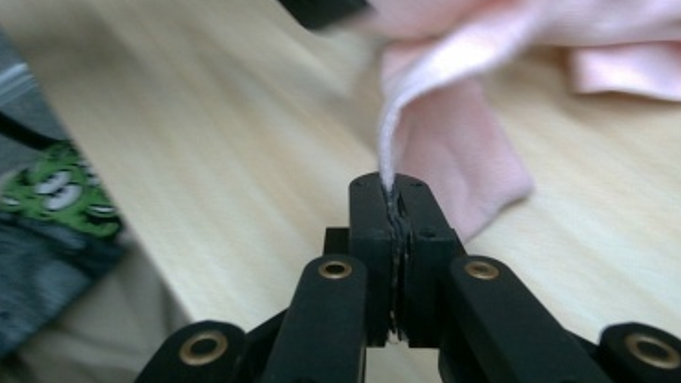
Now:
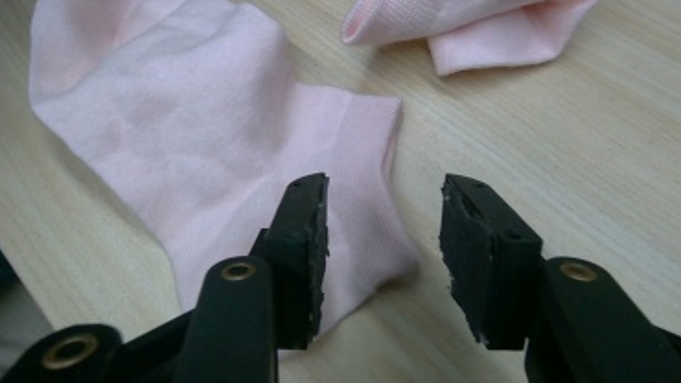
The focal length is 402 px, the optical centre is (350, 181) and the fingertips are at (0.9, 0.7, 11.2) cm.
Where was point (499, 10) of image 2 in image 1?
[657, 37]
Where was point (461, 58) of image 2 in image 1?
[611, 79]
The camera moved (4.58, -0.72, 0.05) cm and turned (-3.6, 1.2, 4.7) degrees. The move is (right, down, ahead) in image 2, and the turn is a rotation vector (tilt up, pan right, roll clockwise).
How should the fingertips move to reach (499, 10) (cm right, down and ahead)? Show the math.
In image 1: (657, 37)
Lens distortion: small
Corrected for the turn = (657, 37) rotated by (3.6, -1.2, -4.7) degrees = (638, -15)
Shift in x = 638 - 499 = 139 px
Pixels from centre = 638 - 350 = 288 px
Depth = (focal length * move right - pixels from centre * move ahead) / shift = (402 * 4.58 - 288 * 0.05) / 139 = (1841.16 - 14.4) / 139 = 1826.76 / 139 = 13.1 cm
Right of the camera = (x - centre x) * depth / focal length = (499 - 350) * 13.1 / 402 = 4.9 cm
Down from the camera = (y - centre y) * depth / focal length = (10 - 181) * 13.1 / 402 = -5.6 cm
Offset = (right, down, depth) - fingertips = (4.9, -5.6, 13.1) - (0.9, 0.7, 11.2) = (4.0, -6.3, 1.9) cm
Would closing now pinch that exact spot? no
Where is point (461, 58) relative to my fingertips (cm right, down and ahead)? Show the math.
In image 1: (611, 79)
Lens distortion: small
Corrected for the turn = (611, 79) rotated by (3.6, -1.2, -4.7) degrees = (594, 32)
Shift in x = 594 - 461 = 133 px
Pixels from centre = 594 - 350 = 244 px
Depth = (focal length * move right - pixels from centre * move ahead) / shift = (402 * 4.58 - 244 * 0.05) / 133 = (1841.16 - 12.2) / 133 = 1828.96 / 133 = 13.8 cm
Right of the camera = (x - centre x) * depth / focal length = (461 - 350) * 13.8 / 402 = 3.8 cm
Down from the camera = (y - centre y) * depth / focal length = (58 - 181) * 13.8 / 402 = -4.2 cm
Offset = (right, down, depth) - fingertips = (3.8, -4.2, 13.8) - (0.9, 0.7, 11.2) = (2.9, -4.9, 2.6) cm
Would closing now pinch that exact spot? no
